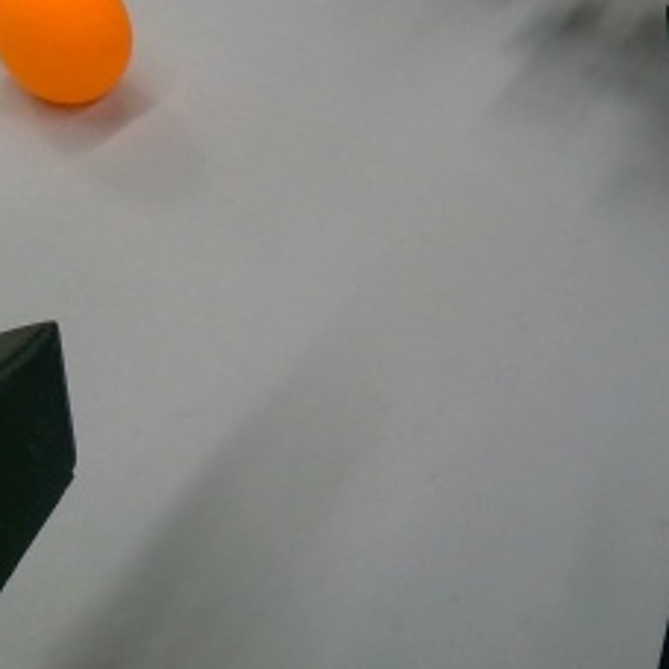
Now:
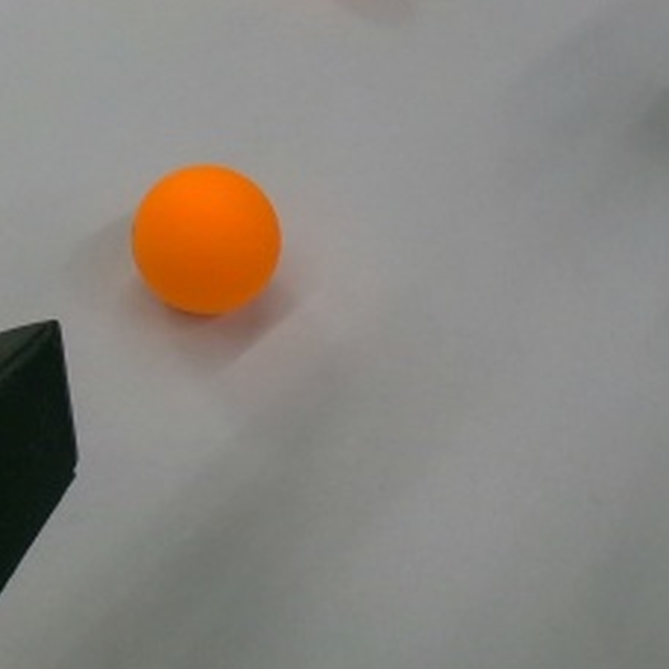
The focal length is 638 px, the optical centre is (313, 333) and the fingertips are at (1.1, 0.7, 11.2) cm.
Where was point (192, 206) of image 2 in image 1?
out of view
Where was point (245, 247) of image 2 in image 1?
[101, 41]
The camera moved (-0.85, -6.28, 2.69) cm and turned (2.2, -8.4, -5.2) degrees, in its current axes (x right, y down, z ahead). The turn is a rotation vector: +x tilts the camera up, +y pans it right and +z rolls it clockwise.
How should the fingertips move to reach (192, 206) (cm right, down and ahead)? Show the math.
Same point in image 1: out of view, so can't triangulate
Depth by eye ≈ 16.1 cm
Right of the camera = (x − centre x) × depth ÷ focal length = (192 − 313) × 16.1 ÷ 638 = -3.1 cm
Down from the camera = (y − centre y) × depth ÷ focal length = (206 − 333) × 16.1 ÷ 638 = -3.2 cm
Offset = (right, down, depth) − fingertips = (-3.1, -3.2, 16.1) − (1.1, 0.7, 11.2) = (-4.2, -3.9, 4.9) cm
Would the fingertips close on that exact spot? no
